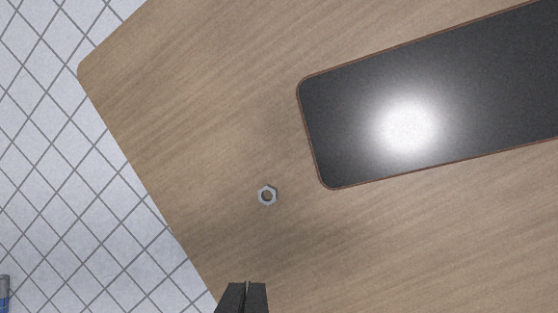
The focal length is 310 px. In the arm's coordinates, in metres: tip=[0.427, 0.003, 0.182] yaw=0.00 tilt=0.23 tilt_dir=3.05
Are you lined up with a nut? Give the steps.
Nut: at (264, 198)
Going straight down, the gripper lands at: (290, 220)
Error right in the picture: about -0.019 m
Error up in the picture: about 0.015 m
Picture right, in the arm's axes = (cos(yaw), sin(yaw)) = (cos(0.00), sin(0.00)) = (1.000, 0.000)
Picture up, in the arm's axes = (-sin(yaw), cos(yaw)) = (0.000, 1.000)
Move = error right * picture right + error up * picture up = -0.019 * (1.000, 0.000) + 0.015 * (0.000, 1.000) = (-0.019, 0.015) m
Target = tip + move = (0.427, 0.003) + (-0.019, 0.015) = (0.408, 0.018) m
Length of the move = sqrt((-0.019)^2 + 0.015^2) = 0.024 m
Lined up (within 0.02 m)? 0.024 >= 0.02, so no
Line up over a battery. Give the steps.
Battery: at (1, 297)
Going straight down, the gripper lands at: (290, 220)
Error right in the picture: about -0.273 m
Error up in the picture: about -0.099 m
Picture right, in the arm's axes = (cos(yaw), sin(yaw)) = (cos(0.00), sin(0.00)) = (1.000, 0.000)
Picture up, in the arm's axes = (-sin(yaw), cos(yaw)) = (0.000, 1.000)
Move = error right * picture right + error up * picture up = -0.273 * (1.000, 0.000) + (-0.099) * (0.000, 1.000) = (-0.273, -0.099) m
Target = tip + move = (0.427, 0.003) + (-0.273, -0.099) = (0.154, -0.096) m
Length of the move = sqrt((-0.273)^2 + (-0.099)^2) = 0.290 m
Lined up to begin with (within 0.02 m)? 0.290 >= 0.02, so no
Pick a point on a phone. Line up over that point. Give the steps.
Phone: at (451, 94)
Going straight down, the gripper lands at: (290, 220)
Error right in the picture: about 0.094 m
Error up in the picture: about 0.088 m
Picture right, in the arm's axes = (cos(yaw), sin(yaw)) = (cos(0.00), sin(0.00)) = (1.000, 0.000)
Picture up, in the arm's axes = (-sin(yaw), cos(yaw)) = (0.000, 1.000)
Move = error right * picture right + error up * picture up = 0.094 * (1.000, 0.000) + 0.088 * (0.000, 1.000) = (0.094, 0.088) m
Target = tip + move = (0.427, 0.003) + (0.094, 0.088) = (0.521, 0.091) m
Length of the move = sqrt(0.094^2 + 0.088^2) = 0.129 m
Lined up to begin with (within 0.02 m)? 0.129 >= 0.02, so no
